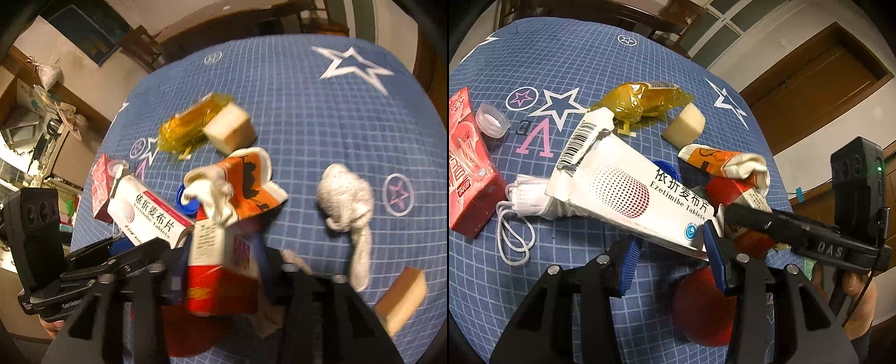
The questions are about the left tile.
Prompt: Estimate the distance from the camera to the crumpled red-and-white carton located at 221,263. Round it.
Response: Somewhere near 3 inches.

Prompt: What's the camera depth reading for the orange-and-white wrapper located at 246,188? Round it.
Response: 6 inches, roughly.

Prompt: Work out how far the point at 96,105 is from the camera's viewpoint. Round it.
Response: Close to 37 inches.

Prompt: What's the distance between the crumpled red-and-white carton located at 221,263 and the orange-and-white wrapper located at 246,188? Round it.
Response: Best guess: 3 inches.

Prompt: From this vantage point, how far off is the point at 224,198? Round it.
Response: I'd say 4 inches.

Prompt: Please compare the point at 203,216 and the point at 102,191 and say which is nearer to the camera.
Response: That's the point at 203,216.

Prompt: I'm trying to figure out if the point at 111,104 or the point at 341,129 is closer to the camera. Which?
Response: The point at 341,129, by the look of it.

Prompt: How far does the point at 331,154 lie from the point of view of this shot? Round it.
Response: Depth: 6 inches.

